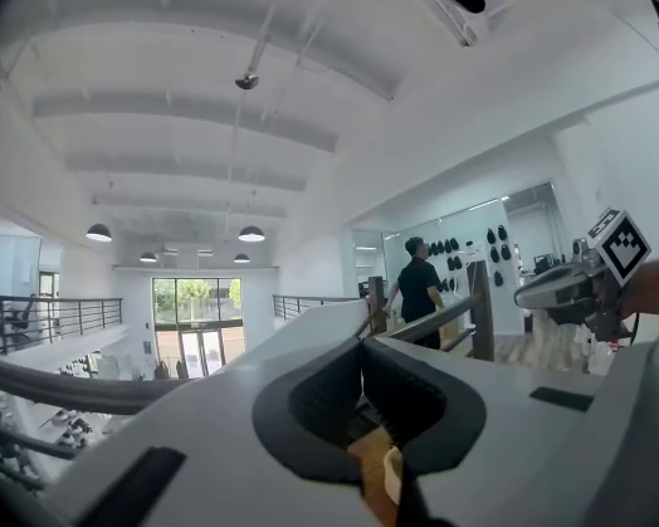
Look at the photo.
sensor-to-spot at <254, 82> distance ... 1.12 m
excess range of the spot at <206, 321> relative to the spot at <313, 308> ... 4.14 m
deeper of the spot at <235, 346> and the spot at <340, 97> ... the spot at <235, 346>
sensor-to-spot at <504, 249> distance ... 2.26 m
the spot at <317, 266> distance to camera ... 4.17 m
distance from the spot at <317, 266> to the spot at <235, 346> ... 5.10 m
